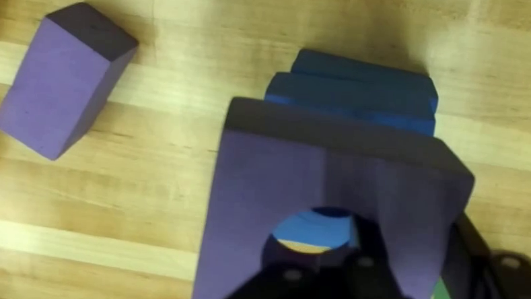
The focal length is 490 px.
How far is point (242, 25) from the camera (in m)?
0.27
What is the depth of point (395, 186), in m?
0.15
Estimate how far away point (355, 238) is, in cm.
14.2
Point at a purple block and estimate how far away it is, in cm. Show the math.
Position in the image: (82, 49)
Opposite edges: (26, 144), (102, 14)
Span in the image = √((102 − 26)² + (144 − 14)²) = 151 px
Actual span ≈ 8.3 cm
Depth = focal length × actual span ÷ span in the image = 490 × 8.3 ÷ 151 = 26.9 cm
